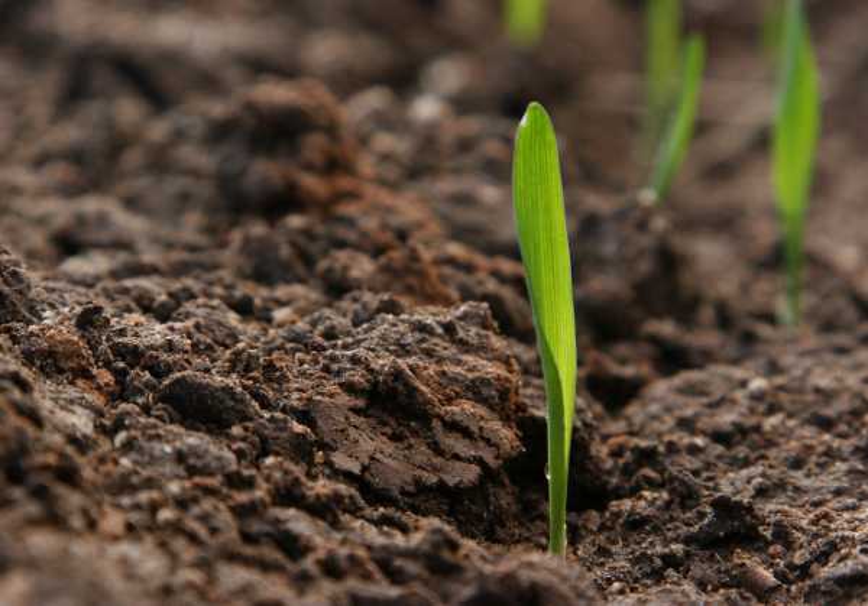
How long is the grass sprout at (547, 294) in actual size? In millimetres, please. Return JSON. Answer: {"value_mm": 54}
